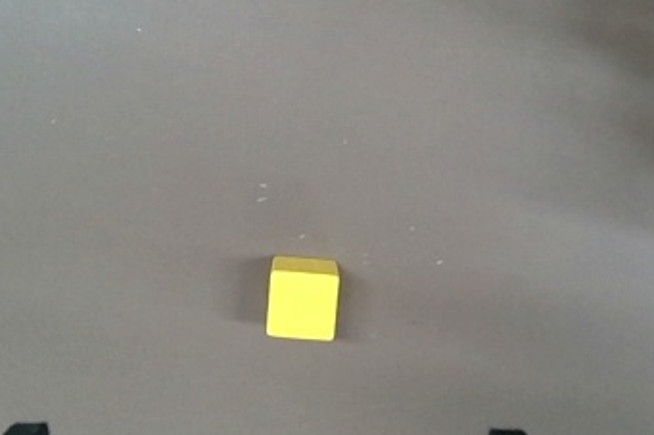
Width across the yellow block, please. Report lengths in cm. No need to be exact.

5

